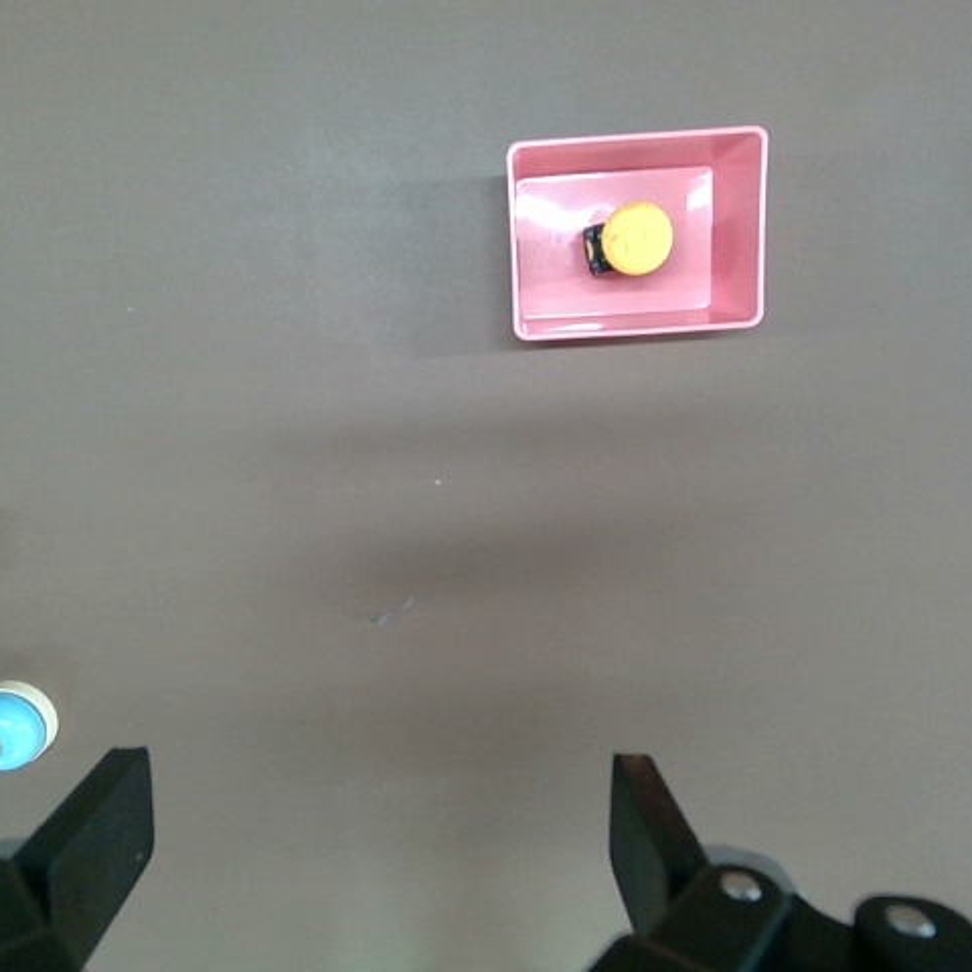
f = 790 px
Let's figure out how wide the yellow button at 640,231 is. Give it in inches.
1.6 inches
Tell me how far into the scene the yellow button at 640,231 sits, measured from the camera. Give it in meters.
0.430 meters
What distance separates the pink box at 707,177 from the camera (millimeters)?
498 millimeters
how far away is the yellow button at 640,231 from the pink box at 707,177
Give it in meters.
0.108 meters
